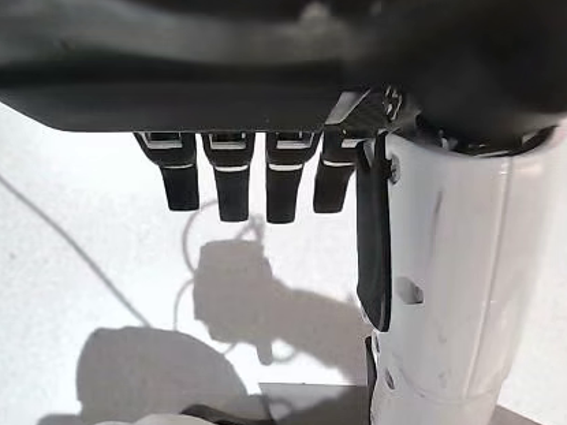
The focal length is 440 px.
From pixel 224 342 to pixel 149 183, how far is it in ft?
0.726

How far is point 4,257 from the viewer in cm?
50.8

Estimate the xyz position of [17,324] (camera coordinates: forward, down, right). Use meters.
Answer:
(0.490, 0.129, -0.308)

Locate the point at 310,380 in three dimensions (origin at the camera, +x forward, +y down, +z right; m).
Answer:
(0.534, 0.208, 0.033)

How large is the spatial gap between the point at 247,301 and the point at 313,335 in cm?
9.3

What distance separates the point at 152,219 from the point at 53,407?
0.801 feet

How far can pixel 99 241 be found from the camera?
533mm

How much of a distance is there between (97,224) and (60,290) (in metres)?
0.089

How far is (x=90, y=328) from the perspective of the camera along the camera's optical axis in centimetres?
50.3

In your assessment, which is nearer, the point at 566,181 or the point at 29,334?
the point at 29,334

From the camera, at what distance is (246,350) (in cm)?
52.9

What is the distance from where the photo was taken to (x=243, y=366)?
1.717ft

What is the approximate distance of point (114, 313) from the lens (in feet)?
1.682

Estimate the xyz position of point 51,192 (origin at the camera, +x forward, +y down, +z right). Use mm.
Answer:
(538, -25, -286)

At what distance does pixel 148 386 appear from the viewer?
1.631ft

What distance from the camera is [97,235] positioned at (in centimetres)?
53.4

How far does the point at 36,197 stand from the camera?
53.3 centimetres

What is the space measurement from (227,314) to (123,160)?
237 mm

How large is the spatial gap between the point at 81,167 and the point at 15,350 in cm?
23.1
